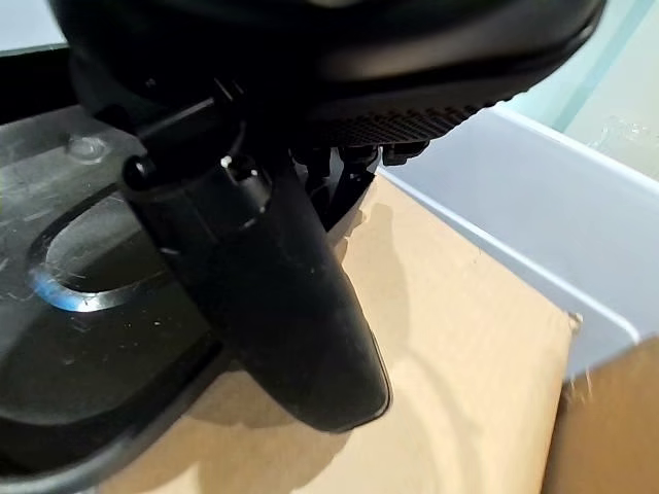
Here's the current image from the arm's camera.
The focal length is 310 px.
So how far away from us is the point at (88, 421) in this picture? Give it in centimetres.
approx. 8.8 centimetres
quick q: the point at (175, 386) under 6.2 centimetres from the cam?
no
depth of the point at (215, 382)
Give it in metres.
approx. 0.092 metres
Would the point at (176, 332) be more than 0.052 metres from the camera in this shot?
yes
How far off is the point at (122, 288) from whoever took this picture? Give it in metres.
approx. 0.112 metres
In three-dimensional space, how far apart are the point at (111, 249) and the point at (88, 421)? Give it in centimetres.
approx. 6.2 centimetres
